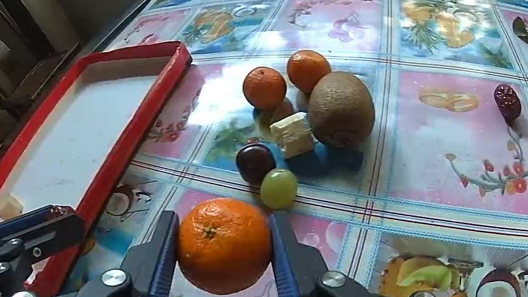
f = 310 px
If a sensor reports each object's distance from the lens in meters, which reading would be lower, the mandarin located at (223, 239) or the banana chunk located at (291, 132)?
The mandarin.
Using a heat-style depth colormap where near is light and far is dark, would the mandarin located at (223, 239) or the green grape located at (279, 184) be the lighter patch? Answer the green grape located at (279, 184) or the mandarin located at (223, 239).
The mandarin.
